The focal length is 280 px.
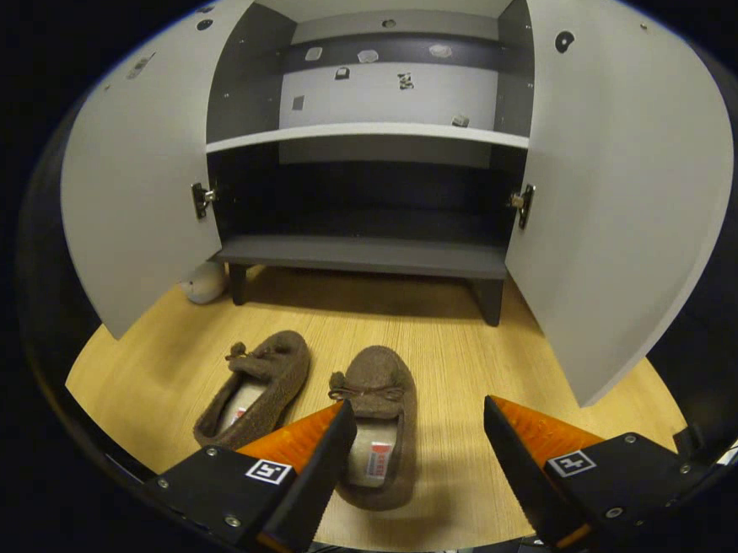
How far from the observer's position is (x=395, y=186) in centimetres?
58.4

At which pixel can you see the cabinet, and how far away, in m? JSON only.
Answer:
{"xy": [369, 254], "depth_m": 0.379}

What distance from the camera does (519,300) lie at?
46.2 centimetres

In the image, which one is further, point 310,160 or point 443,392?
point 310,160

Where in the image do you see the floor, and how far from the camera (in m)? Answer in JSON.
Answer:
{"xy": [444, 346], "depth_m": 0.375}

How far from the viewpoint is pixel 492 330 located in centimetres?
39.9

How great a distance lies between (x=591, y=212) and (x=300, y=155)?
0.61 m

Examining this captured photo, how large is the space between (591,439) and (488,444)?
0.22 meters

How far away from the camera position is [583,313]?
0.539 feet

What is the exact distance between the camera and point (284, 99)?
0.49 m

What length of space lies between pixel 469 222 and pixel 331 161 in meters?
0.35

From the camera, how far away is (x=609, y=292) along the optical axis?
135 mm

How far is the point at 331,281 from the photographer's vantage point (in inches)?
21.57

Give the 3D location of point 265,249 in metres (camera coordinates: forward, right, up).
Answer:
(0.402, -0.165, 0.047)

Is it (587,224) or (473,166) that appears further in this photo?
(473,166)

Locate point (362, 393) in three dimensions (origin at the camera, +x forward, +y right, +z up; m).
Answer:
(0.249, -0.011, -0.133)

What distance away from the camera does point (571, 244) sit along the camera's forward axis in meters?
0.19

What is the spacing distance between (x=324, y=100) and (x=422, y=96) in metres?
0.22
